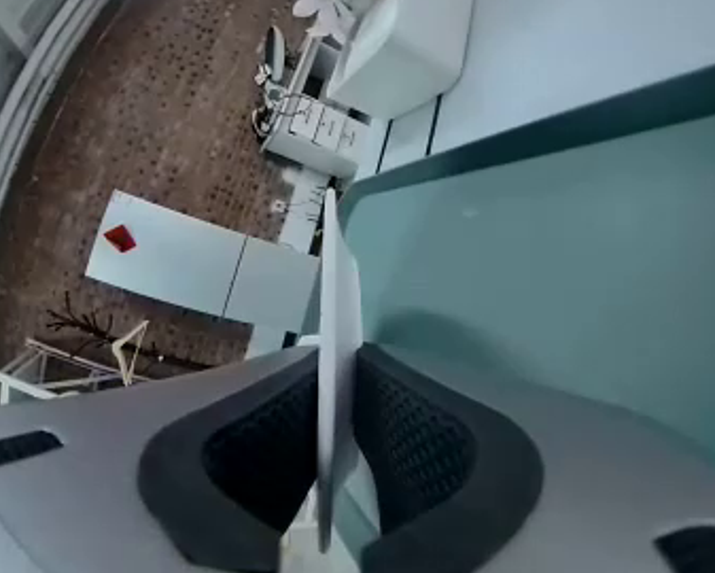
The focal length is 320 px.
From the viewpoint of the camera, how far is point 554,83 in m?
0.127

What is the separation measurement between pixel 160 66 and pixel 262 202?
142.8 cm

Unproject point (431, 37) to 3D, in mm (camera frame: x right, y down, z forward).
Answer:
(55, -171, 176)

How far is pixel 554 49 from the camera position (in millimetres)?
126

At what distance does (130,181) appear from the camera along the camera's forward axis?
202.2cm

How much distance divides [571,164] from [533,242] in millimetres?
39

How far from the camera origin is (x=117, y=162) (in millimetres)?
1950

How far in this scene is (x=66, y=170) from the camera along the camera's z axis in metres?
1.794

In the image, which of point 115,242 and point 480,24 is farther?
point 115,242

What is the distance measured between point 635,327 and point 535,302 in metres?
0.043

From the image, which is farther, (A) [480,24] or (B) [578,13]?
(A) [480,24]

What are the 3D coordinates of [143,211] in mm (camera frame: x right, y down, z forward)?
(-1235, -371, 1607)

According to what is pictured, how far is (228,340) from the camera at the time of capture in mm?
2564

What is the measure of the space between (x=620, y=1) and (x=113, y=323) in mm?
2910

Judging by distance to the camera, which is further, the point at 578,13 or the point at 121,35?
the point at 121,35

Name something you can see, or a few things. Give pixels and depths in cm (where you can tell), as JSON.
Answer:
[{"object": "plate", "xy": [336, 298]}, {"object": "placemat", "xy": [637, 276], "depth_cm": 9.4}]

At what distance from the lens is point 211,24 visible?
1.980 m

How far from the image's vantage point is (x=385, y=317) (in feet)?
0.758
